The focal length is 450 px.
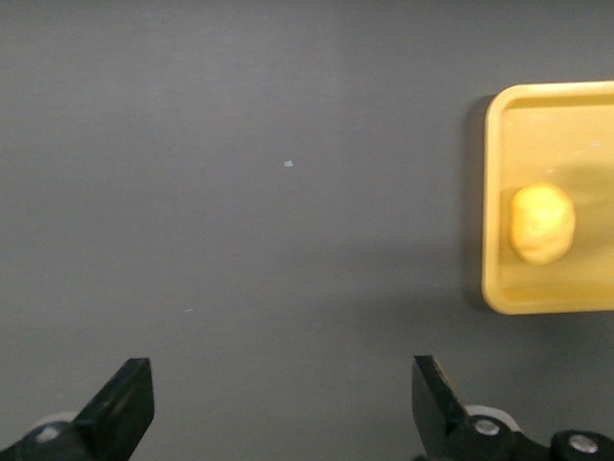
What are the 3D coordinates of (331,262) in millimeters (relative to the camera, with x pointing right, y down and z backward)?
(30, 39, -546)

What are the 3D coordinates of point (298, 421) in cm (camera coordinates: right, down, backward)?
(-1.1, 24.8, -58.6)

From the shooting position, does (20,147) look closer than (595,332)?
Yes

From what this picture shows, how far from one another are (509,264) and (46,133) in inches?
22.68

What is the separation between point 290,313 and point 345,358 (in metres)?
0.09

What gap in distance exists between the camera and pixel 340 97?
0.51 m

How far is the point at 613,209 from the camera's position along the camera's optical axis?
52.7 centimetres

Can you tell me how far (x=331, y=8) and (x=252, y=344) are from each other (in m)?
0.41

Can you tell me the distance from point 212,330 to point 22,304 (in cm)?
24.0

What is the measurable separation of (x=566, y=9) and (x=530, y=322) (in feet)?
1.22

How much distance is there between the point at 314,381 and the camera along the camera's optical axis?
575mm

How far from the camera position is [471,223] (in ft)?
1.76

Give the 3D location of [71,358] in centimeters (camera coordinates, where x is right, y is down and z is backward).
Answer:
(-30.0, 16.3, -57.2)

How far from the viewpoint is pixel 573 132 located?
0.51m

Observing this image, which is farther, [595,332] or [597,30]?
[595,332]

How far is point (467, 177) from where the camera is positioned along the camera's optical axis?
0.53 meters

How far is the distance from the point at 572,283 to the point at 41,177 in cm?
65.7

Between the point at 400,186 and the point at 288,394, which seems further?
the point at 288,394

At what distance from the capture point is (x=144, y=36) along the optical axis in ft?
1.64

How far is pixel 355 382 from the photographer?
575mm

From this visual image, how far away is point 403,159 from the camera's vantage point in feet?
1.71
